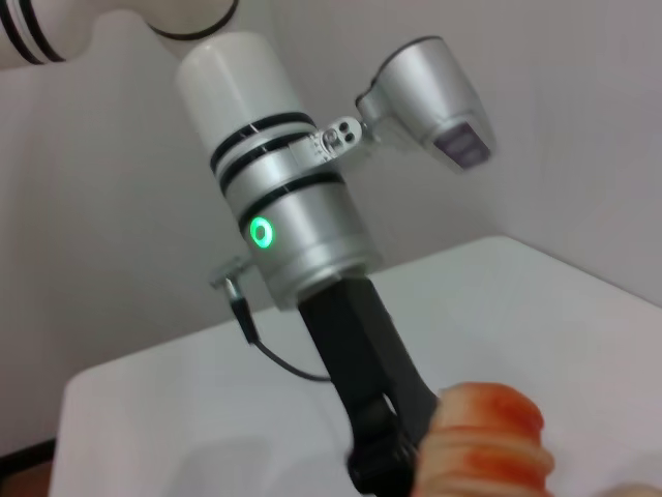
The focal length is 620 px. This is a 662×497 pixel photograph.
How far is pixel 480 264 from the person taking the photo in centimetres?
78.1

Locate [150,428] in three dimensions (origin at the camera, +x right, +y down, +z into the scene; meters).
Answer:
(-0.177, 0.168, 0.595)

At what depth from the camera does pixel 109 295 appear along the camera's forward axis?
50.11 inches

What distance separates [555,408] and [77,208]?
0.956 meters

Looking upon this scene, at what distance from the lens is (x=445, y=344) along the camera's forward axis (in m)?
0.631

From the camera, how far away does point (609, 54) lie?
560mm

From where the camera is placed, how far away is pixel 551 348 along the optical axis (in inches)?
23.29

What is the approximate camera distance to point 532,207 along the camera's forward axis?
749 mm

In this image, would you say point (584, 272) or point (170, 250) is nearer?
point (584, 272)

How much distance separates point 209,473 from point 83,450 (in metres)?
0.146

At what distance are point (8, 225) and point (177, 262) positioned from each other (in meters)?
0.311

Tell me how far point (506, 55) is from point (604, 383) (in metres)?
0.359

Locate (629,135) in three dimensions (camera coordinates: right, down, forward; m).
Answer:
(0.264, -0.104, 0.573)

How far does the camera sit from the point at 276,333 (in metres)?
0.716

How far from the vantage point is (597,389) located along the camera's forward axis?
0.524 m

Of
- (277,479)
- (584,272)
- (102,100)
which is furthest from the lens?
(102,100)

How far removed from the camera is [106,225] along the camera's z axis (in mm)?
1190

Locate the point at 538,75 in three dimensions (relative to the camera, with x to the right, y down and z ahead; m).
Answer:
(0.207, -0.180, 0.652)

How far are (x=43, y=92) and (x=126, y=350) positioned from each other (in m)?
0.558

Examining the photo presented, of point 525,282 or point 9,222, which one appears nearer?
point 525,282

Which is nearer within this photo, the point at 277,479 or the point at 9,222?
the point at 277,479

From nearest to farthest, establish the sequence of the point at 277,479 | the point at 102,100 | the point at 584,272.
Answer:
1. the point at 277,479
2. the point at 584,272
3. the point at 102,100

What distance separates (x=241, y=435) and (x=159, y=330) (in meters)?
0.811
